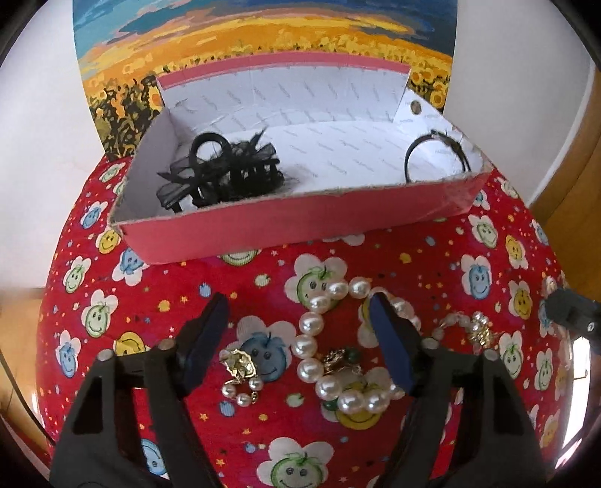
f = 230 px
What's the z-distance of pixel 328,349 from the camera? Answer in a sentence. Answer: Pixel 328,349 sits 114 mm from the camera.
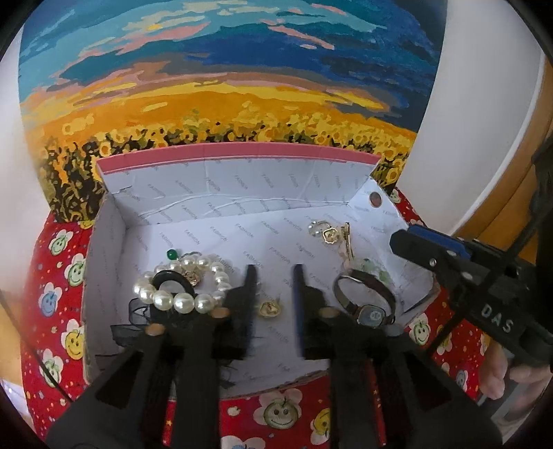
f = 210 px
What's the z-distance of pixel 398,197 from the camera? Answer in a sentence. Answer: Pixel 398,197 sits 313 mm from the camera.
